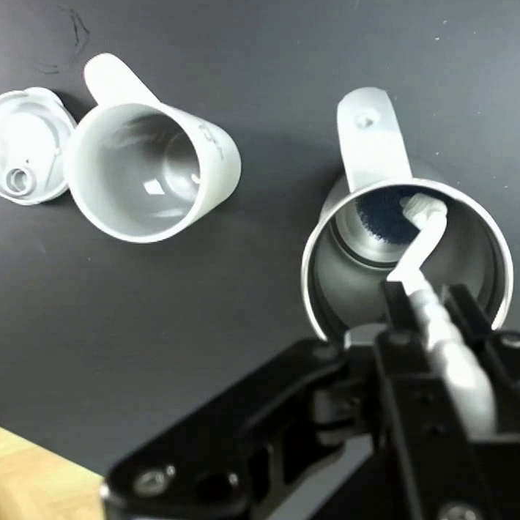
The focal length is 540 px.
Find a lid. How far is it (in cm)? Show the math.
Position in the image: (25, 125)
Opposite edges: (13, 202), (29, 88)
Size in the image = sqrt((29 - 13)^2 + (202 - 88)^2) = 115 px
Physical size: about 9.3 cm
Distance = focal length * physical size / size in the image = 540 * 9.3 / 115 = 43.7 cm
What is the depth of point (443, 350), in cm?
13.2
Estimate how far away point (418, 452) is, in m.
0.083
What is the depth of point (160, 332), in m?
0.478
